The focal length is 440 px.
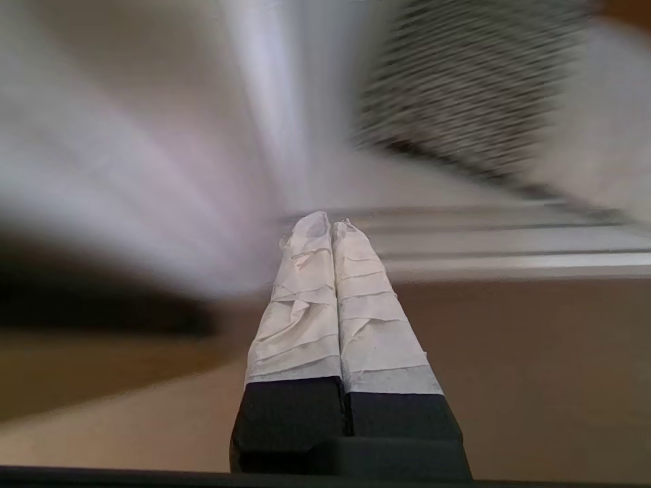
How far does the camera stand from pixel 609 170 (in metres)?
0.592

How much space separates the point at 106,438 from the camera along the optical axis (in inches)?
26.27

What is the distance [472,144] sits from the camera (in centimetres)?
61.0

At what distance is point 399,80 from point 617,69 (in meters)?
0.273

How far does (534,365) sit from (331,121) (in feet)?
1.658

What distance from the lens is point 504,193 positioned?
71.6 centimetres

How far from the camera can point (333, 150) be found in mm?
719

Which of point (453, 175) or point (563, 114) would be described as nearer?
point (563, 114)

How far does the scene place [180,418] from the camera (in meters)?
0.684

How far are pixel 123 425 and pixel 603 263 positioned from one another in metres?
0.775

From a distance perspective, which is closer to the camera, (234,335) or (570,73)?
(570,73)

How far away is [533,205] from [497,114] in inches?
7.06

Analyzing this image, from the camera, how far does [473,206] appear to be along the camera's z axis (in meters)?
0.709

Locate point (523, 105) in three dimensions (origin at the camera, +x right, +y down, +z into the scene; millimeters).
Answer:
(254, -179, 603)

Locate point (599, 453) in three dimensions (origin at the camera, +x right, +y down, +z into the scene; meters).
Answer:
(0.408, 0.315, 0.702)

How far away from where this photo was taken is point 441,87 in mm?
621

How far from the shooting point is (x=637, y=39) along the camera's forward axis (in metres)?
0.623

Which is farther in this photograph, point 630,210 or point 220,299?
point 220,299

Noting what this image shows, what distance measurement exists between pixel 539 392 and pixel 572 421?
62mm

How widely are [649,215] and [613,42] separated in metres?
0.230

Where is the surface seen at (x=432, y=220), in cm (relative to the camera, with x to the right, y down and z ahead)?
(16.2, -3.5, 70.2)
